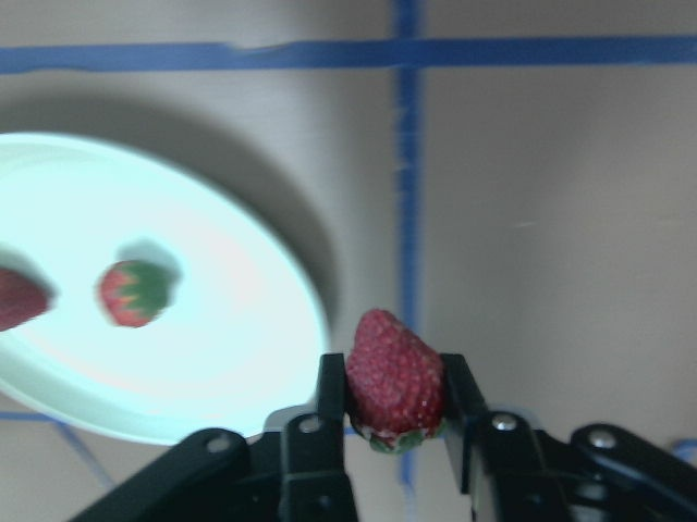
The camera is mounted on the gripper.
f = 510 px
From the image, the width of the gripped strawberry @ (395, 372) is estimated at 2.5 centimeters.
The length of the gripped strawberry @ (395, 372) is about 3.5 centimeters.
